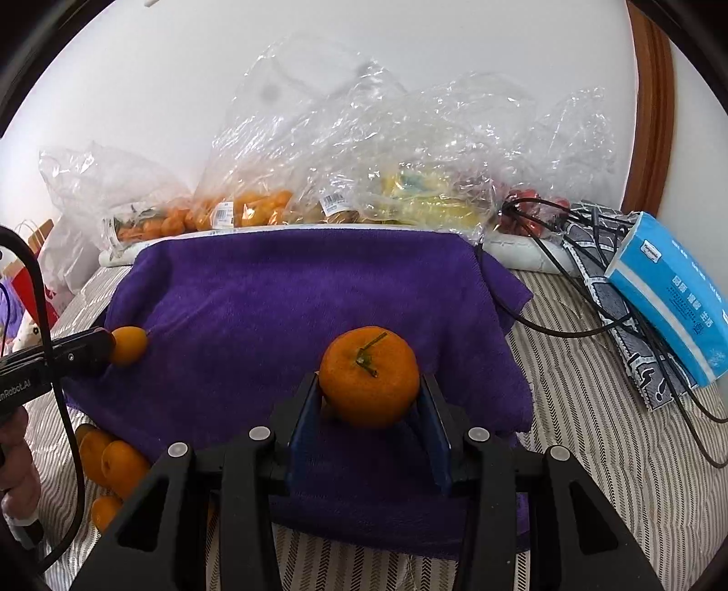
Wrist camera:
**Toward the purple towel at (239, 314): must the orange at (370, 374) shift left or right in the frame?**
left

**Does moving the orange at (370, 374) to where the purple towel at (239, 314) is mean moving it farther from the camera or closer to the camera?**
farther

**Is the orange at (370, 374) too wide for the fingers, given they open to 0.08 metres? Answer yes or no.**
no

